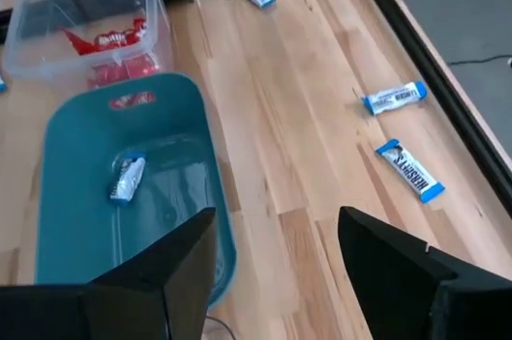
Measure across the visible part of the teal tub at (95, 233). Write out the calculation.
True span ≈ 20.9 cm
Edges: (41, 180), (222, 191)
Span in the image = √((222 - 41)² + (191 - 180)²) = 181 px
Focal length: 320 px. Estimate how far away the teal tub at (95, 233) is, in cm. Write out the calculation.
Distance = focal length · true span / span in the image = 320 · 20.9 / 181 = 37.0 cm
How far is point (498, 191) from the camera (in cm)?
39.4
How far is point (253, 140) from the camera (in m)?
0.466
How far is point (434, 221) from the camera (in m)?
0.391
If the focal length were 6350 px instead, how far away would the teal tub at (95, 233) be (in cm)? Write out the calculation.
Distance = focal length · true span / span in the image = 6350 · 20.9 / 181 = 733.2 cm
